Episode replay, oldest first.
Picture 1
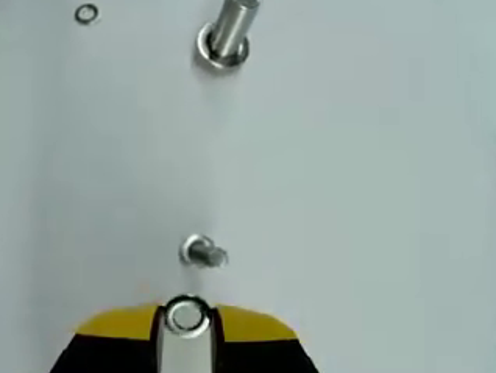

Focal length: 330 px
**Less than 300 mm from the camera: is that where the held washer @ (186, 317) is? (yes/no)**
yes

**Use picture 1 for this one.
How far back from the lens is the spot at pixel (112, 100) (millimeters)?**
196 mm

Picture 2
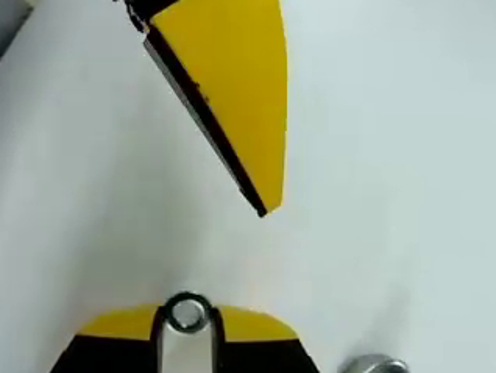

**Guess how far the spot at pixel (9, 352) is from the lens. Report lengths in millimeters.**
111 mm

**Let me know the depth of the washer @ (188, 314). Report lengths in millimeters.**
127 mm

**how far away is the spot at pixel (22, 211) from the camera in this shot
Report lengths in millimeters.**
122 mm

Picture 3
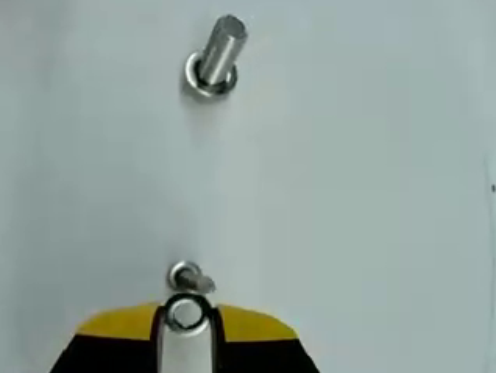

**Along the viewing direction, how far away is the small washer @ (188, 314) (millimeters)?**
128 mm

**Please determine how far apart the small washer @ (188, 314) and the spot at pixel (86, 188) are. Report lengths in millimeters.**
108 mm

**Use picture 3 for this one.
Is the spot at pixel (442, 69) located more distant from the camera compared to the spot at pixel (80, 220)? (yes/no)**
yes

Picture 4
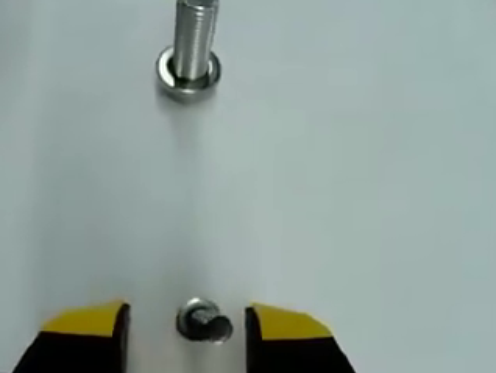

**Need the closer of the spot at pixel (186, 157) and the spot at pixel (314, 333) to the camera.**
the spot at pixel (314, 333)

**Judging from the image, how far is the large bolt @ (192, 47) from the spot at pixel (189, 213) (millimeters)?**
83 mm

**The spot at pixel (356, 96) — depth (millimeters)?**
220 mm

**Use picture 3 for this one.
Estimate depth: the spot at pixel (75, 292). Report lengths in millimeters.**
172 mm

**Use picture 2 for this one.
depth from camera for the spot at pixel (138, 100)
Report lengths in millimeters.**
139 mm

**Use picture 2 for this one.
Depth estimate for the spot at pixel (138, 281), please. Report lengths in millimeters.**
129 mm

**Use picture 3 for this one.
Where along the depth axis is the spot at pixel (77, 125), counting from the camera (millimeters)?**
190 mm

